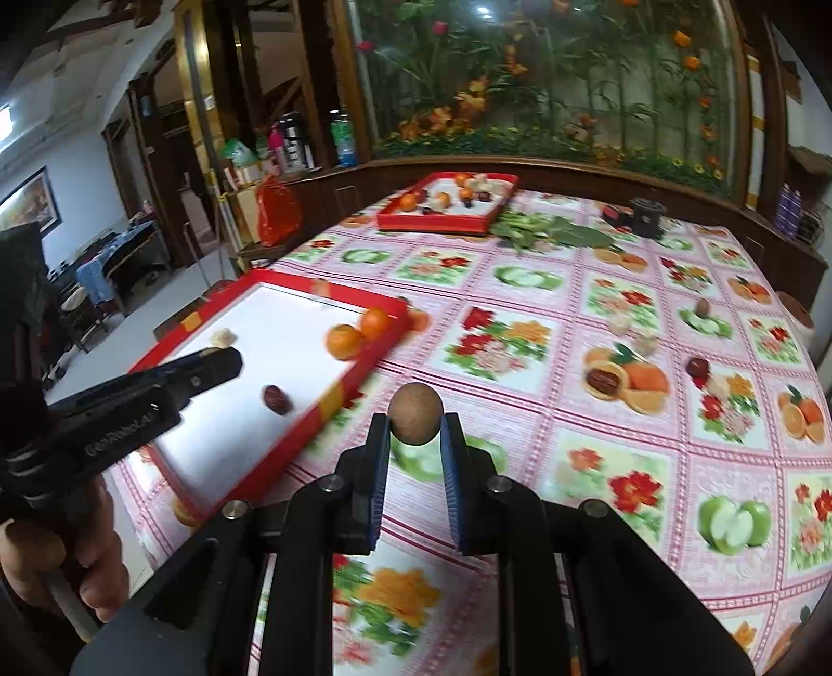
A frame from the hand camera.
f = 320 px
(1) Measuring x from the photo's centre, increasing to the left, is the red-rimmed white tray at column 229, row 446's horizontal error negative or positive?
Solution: positive
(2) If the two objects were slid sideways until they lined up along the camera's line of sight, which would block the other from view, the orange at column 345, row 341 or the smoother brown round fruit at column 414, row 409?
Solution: the smoother brown round fruit
